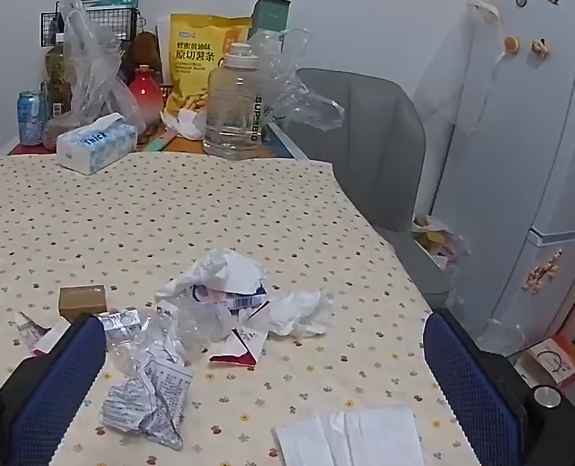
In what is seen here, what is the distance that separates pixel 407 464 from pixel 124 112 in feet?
2.671

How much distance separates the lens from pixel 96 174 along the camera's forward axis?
64.2 centimetres

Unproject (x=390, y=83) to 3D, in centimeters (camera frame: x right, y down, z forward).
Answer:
(35.2, -49.4, 124.7)

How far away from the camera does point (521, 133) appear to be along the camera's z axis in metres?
1.101

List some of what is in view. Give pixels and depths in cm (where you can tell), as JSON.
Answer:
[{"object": "flat white napkin", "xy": [354, 463], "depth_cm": 26.7}, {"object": "small brown box", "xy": [82, 301], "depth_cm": 33.9}, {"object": "spotted tablecloth", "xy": [133, 229], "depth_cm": 50.9}, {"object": "tissue box", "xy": [97, 142], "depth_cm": 62.1}, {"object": "big water jug", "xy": [234, 105]}, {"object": "yellow snack bag", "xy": [201, 60], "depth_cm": 89.6}]

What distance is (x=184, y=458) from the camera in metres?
0.253

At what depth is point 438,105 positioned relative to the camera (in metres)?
1.333

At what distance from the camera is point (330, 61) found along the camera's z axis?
120.5 centimetres

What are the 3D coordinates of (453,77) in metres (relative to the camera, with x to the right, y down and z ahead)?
(0.613, -0.552, 1.294)

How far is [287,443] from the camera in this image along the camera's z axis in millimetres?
279

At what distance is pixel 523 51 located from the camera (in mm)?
1031

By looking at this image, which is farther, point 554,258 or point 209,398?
point 554,258

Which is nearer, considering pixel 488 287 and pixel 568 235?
pixel 568 235

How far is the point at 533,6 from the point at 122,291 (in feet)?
4.424

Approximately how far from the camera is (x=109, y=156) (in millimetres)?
662

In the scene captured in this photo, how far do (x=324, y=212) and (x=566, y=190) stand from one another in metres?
0.877

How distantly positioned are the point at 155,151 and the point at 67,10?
0.417 metres

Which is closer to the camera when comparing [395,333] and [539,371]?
[395,333]
